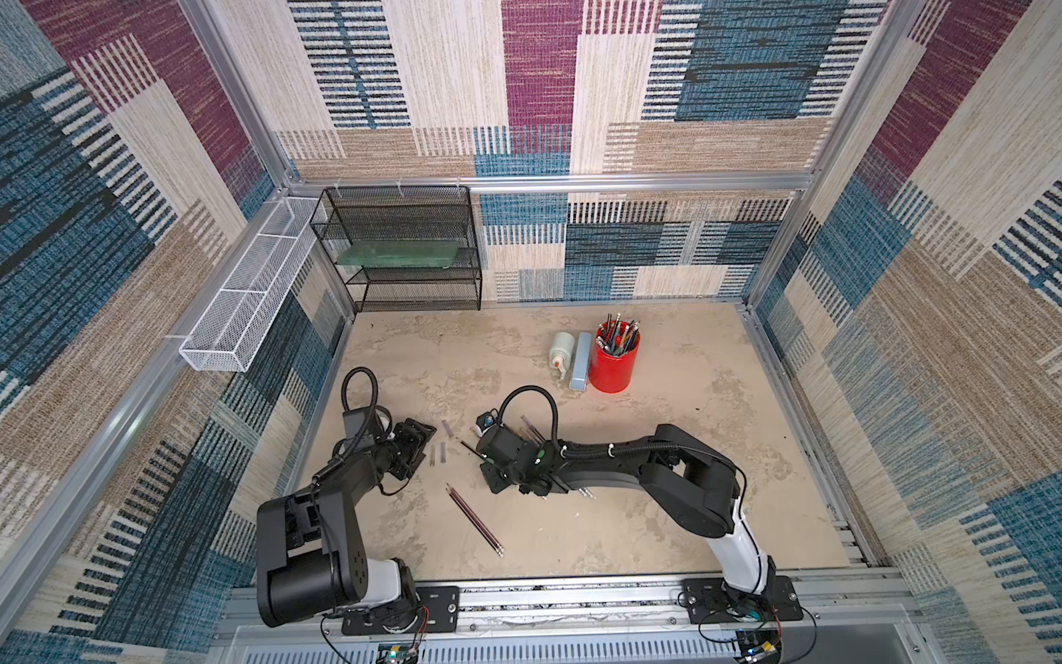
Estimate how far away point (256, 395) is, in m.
0.854
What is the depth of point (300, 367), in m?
1.018
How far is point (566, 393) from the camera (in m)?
1.041
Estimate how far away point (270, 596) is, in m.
0.420
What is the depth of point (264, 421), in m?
0.877
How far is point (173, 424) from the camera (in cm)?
66.1
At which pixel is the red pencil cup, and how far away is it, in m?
(609, 376), 1.040 m
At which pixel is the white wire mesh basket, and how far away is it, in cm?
(227, 337), 71.3 cm
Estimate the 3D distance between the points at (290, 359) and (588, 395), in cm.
70.8
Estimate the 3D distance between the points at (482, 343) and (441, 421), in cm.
25.2
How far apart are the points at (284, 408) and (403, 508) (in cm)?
35.8
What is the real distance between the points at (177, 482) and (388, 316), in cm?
63.7
